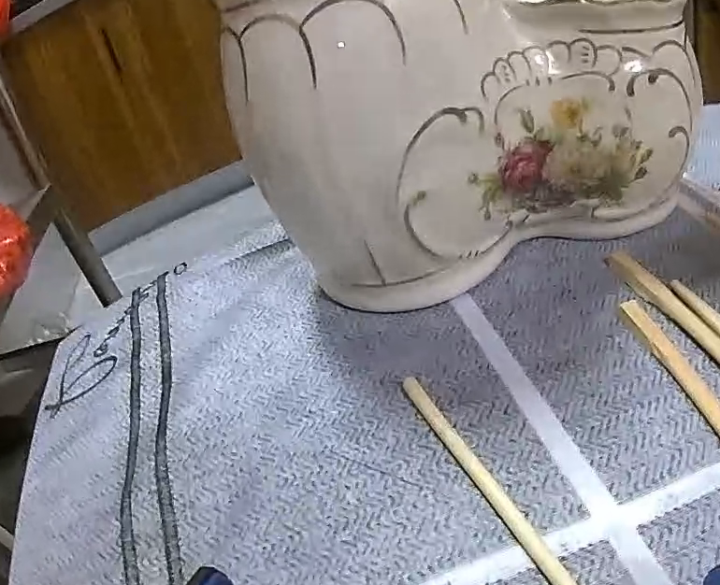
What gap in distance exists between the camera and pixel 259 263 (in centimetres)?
25.5

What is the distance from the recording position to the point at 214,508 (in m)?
0.159

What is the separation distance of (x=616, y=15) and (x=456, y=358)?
12.5cm

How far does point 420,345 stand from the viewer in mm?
190

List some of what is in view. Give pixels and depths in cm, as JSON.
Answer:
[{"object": "cream two-pot ceramic holder", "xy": [444, 110], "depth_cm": 15.7}]

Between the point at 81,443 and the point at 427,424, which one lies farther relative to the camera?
the point at 81,443

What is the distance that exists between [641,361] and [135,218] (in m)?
1.698

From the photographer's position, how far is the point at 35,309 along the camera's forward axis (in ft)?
4.182

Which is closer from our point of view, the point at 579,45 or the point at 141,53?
the point at 579,45

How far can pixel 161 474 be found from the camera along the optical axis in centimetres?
17.5

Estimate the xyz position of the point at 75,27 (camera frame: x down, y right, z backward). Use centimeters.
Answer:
(-74.0, -78.0, -129.5)

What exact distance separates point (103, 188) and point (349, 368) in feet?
5.296

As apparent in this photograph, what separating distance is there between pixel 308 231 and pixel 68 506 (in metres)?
0.128

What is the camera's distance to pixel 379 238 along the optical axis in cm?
18.0

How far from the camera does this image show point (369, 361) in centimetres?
19.1

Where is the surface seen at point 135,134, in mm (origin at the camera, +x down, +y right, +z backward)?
(-469, -644, -1514)

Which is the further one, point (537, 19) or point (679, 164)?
point (679, 164)

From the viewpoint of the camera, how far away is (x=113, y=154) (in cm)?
152.7
